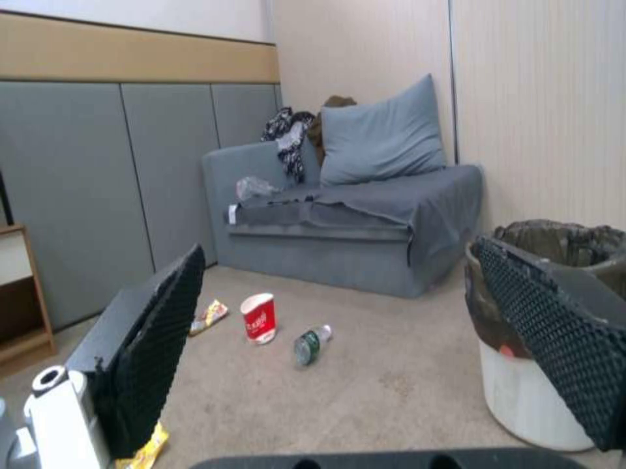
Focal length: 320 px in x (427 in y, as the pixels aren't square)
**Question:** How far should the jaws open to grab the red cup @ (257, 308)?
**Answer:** 0.100m

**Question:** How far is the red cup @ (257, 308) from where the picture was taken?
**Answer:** 1.009m

